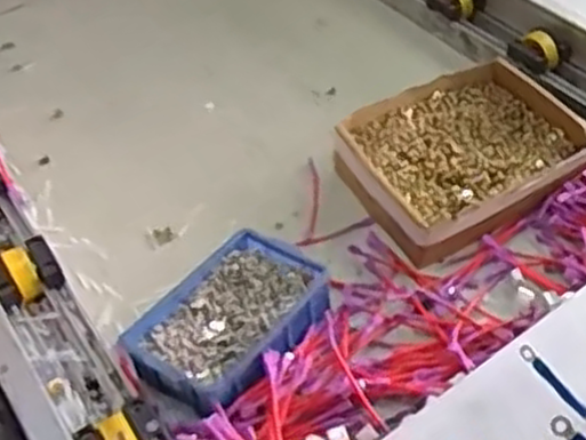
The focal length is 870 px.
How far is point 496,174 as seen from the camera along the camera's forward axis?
0.823 metres

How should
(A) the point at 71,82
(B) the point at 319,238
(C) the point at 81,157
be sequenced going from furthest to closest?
(A) the point at 71,82
(C) the point at 81,157
(B) the point at 319,238

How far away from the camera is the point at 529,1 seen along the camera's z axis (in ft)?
3.200

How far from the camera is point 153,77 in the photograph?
111.6 centimetres

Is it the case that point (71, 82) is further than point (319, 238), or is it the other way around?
point (71, 82)

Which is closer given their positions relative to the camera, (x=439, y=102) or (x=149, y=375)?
(x=149, y=375)

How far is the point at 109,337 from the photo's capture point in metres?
0.800

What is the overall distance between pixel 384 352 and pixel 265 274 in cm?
12.1

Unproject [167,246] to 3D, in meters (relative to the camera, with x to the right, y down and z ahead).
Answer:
(-0.114, 0.022, 0.880)

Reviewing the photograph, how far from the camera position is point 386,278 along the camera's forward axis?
79.1 centimetres

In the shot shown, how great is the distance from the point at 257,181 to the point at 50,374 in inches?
11.13

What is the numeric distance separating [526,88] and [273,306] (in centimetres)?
36.8

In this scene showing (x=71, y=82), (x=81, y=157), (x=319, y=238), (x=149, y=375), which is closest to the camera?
(x=149, y=375)

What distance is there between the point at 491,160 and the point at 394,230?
123 mm

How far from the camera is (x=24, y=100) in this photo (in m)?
1.116

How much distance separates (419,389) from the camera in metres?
0.696

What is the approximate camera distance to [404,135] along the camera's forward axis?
88.9 centimetres

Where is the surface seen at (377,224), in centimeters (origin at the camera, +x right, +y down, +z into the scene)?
(8.2, 0.4, 83.4)

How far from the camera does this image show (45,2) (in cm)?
127.1

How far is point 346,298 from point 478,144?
217 mm

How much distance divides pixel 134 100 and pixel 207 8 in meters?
0.225

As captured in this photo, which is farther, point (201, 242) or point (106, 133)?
point (106, 133)

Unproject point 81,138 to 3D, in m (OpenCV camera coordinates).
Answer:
(-0.232, -0.095, 1.049)
